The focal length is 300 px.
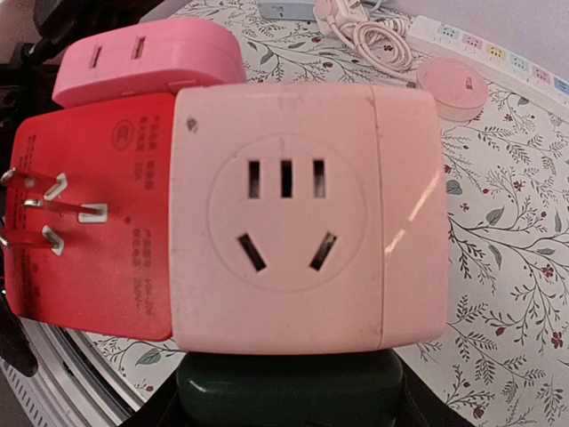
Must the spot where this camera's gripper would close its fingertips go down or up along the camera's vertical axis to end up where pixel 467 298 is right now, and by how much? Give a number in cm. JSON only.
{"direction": "down", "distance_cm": 3.0}

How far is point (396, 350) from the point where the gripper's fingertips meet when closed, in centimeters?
18.6

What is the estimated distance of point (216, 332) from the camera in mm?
57

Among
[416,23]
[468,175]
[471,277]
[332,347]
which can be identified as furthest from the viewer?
[416,23]

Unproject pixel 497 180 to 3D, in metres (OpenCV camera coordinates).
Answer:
(0.246, -0.037, 0.292)

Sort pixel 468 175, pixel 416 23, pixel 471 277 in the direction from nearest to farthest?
pixel 471 277 → pixel 468 175 → pixel 416 23

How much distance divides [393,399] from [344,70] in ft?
1.380

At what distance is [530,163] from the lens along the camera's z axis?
295 mm

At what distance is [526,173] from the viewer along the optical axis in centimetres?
28.9

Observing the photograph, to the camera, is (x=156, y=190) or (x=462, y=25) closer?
(x=156, y=190)

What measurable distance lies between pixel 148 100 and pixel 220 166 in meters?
0.027

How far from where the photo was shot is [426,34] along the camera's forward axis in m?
0.379

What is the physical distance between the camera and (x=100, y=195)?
0.205ft

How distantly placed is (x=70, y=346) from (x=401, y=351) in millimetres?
361

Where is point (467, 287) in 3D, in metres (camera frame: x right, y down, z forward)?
(0.174, 0.073, 0.250)

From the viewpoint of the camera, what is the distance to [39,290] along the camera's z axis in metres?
0.061

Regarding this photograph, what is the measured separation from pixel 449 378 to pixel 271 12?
59.6 cm

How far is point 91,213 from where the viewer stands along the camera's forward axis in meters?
0.062

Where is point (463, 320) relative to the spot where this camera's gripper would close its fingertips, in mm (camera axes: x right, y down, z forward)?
(165, 49, 144)

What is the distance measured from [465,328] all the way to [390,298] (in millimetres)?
247

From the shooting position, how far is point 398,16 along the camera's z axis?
45.5 cm

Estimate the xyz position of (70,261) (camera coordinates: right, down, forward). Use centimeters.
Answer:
(-5.3, 1.2, 6.1)

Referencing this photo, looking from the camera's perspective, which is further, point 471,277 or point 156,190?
point 471,277

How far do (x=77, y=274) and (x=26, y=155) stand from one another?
39 millimetres

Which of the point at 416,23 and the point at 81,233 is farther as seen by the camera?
the point at 416,23

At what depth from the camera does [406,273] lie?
57 mm

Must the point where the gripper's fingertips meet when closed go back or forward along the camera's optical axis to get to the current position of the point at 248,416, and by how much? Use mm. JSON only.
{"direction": "back", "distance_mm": 33}
